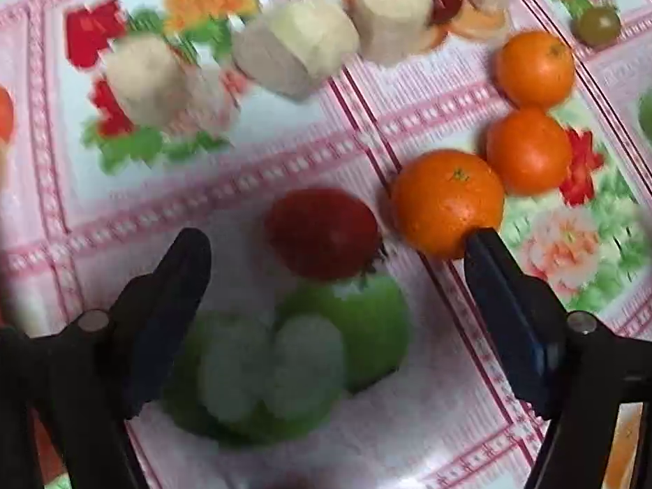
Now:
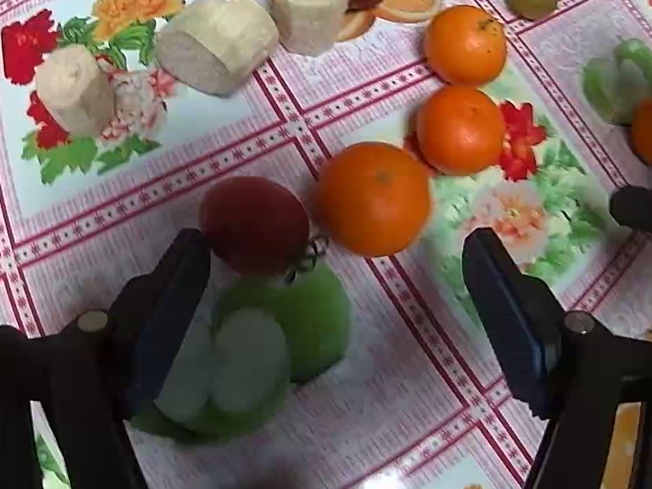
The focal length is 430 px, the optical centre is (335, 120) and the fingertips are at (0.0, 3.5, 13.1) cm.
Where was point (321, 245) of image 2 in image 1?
[386, 255]
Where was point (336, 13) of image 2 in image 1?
[416, 26]
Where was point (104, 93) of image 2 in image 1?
[175, 87]
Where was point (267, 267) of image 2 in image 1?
[331, 273]
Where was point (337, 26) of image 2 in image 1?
[414, 39]
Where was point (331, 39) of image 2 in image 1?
[407, 51]
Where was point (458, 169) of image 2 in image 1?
[523, 189]
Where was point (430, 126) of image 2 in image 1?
[499, 146]
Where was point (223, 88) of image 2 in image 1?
[298, 91]
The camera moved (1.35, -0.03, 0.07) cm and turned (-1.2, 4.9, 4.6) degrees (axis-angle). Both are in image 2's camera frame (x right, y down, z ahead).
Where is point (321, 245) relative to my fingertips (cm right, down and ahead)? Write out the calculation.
In image 1: (386, 255)
Lens distortion: too large to triangulate
Estimated depth: about 14.0 cm
Right of the camera = (x - centre x) * depth / focal length = (321 - 335) * 14.0 / 430 = -0.5 cm
Down from the camera = (y - centre y) * depth / focal length = (245 - 120) * 14.0 / 430 = 4.1 cm
Offset = (right, down, depth) - fingertips = (-0.5, 4.1, 14.0) - (0.0, 3.5, 13.1) = (-0.5, 0.6, 0.9) cm
Is that point where the fingertips would close? maybe
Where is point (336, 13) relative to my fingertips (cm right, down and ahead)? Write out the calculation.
In image 1: (416, 26)
Lens distortion: small
With the camera's turn undone = (416, 26) rotated by (1.2, -4.9, -4.6) degrees = (371, 13)
Shift in x = 371 - 336 = 35 px
Pixels from centre = 371 - 335 = 36 px
Depth = (focal length * move right - pixels from centre * move ahead) / shift = (430 * 1.35 - 36 * 0.07) / 35 = (580.5 - 2.52) / 35 = 577.98 / 35 = 16.5 cm
Right of the camera = (x - centre x) * depth / focal length = (336 - 335) * 16.5 / 430 = 0.0 cm
Down from the camera = (y - centre y) * depth / focal length = (13 - 120) * 16.5 / 430 = -4.1 cm
Offset = (right, down, depth) - fingertips = (0.0, -4.1, 16.5) - (0.0, 3.5, 13.1) = (0.0, -7.6, 3.4) cm
Is that point where the fingertips would close? no
